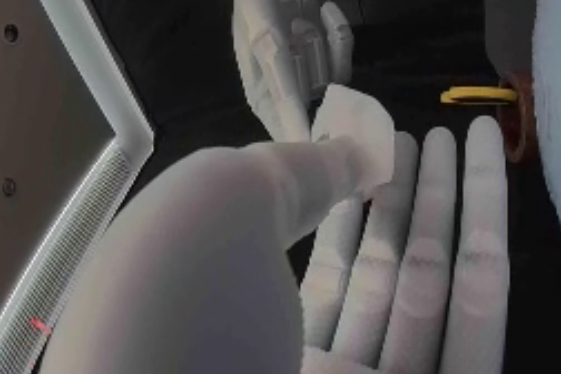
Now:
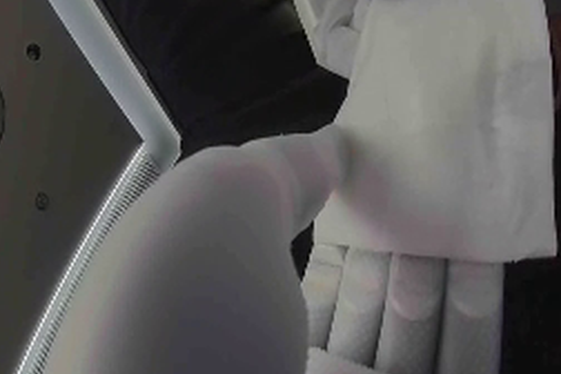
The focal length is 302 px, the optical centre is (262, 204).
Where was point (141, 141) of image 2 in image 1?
[113, 134]
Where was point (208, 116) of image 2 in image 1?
[182, 116]
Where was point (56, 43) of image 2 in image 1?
[35, 26]
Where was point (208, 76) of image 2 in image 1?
[184, 78]
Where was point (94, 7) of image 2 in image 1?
out of view
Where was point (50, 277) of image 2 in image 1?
[14, 266]
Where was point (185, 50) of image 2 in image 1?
[164, 48]
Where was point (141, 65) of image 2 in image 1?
[118, 59]
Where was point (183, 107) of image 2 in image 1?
[158, 106]
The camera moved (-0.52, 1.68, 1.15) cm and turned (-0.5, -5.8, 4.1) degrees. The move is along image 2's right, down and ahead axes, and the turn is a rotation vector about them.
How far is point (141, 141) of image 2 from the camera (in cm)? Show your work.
In image 1: (113, 134)
Lens distortion: too large to triangulate
Depth by eye ≈ 144.4 cm
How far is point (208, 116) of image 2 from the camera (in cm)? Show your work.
In image 1: (182, 116)
Lens distortion: too large to triangulate
Depth by eye ≈ 152.5 cm
